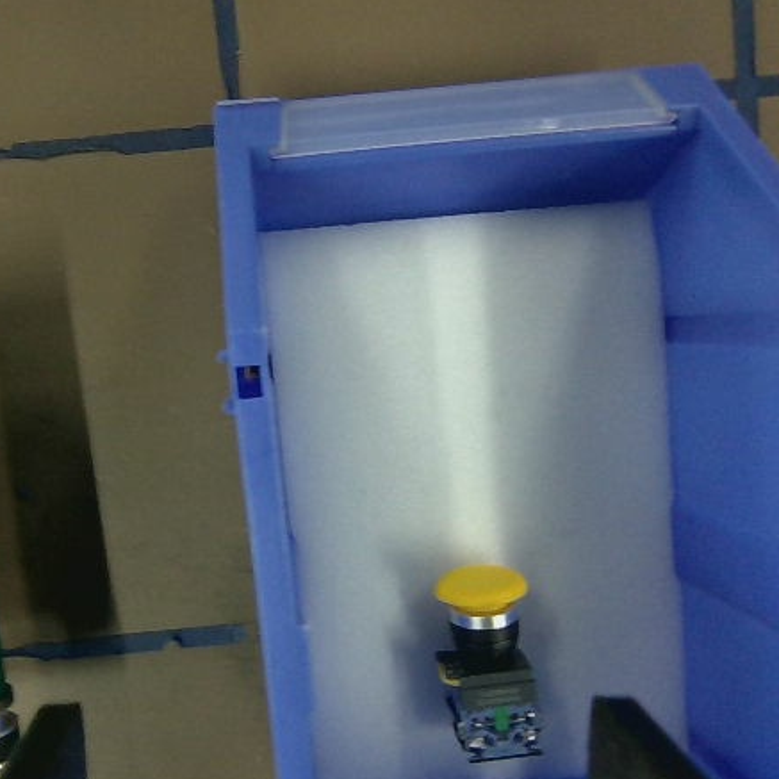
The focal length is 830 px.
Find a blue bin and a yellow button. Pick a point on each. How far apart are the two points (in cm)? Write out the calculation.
Blue bin: at (749, 259), depth ≈ 30.3 cm
Yellow button: at (478, 590), depth ≈ 35.6 cm
Gap across the image ≈ 15.8 cm
Depth gap = 35.6 − 30.3 = 5.3 cm
Straight-line distance = √(gap across the image² + depth gap²) = √(15.8² + 5.3²) = 16.7 cm
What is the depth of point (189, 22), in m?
0.38
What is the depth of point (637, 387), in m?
0.37
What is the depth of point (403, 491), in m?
0.38
